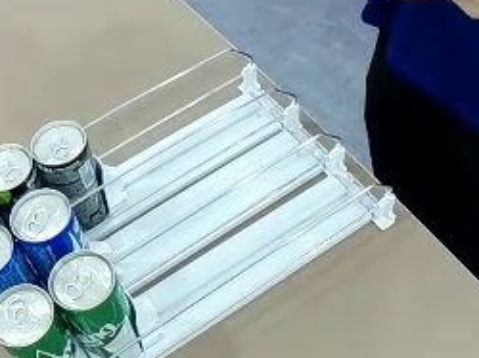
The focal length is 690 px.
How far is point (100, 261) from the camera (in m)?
0.52
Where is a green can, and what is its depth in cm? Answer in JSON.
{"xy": [96, 307], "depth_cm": 50.2}
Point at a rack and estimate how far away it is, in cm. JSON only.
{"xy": [228, 186], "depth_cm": 70.6}
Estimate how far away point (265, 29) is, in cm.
208.7
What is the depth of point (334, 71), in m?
1.99
